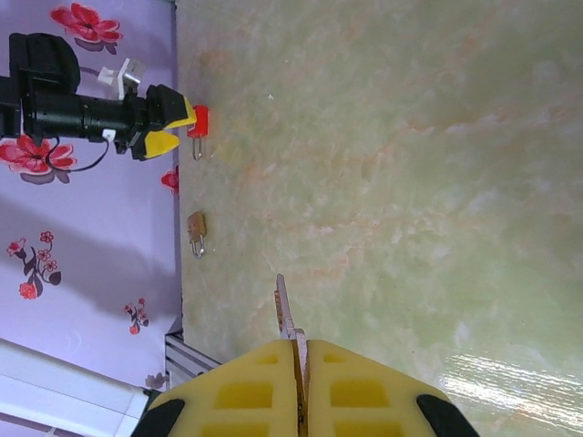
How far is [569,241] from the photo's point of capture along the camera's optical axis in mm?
199

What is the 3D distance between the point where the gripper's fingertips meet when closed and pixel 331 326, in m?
0.268

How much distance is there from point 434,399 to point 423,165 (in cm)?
23.4

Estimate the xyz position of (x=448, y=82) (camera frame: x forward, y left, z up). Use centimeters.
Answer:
(25.6, -11.2, 9.9)

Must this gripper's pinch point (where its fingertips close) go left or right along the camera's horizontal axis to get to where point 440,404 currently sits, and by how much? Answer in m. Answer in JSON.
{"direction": "right", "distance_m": 0.024}

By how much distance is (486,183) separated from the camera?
235 mm

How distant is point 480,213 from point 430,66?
4.62 inches

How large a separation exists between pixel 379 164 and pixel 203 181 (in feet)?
1.181

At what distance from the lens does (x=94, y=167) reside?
673 millimetres

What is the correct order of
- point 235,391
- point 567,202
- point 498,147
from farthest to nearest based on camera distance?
point 498,147, point 567,202, point 235,391

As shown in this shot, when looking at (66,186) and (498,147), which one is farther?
(66,186)

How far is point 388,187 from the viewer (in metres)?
0.297

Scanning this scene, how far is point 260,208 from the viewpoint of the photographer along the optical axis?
0.450 m

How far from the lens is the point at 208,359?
571 millimetres

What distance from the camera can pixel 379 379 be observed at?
7.0 cm

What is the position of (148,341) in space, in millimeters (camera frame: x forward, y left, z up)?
(710, 294, -247)

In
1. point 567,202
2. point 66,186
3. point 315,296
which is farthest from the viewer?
point 66,186

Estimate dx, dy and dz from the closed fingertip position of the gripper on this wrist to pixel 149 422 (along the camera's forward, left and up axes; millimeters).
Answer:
(-35, 25, 3)

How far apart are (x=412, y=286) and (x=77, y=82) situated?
0.461 m

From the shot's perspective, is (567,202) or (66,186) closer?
(567,202)

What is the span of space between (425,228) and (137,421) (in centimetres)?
36.1

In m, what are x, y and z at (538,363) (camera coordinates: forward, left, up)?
(0.210, -0.147, -0.087)

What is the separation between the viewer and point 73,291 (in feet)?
2.097

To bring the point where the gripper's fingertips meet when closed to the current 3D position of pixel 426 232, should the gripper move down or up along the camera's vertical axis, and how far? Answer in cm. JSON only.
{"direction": "up", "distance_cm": 2.6}

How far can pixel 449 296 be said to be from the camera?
254mm

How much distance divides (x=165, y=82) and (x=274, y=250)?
54.3 centimetres

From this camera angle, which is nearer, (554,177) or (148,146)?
(554,177)
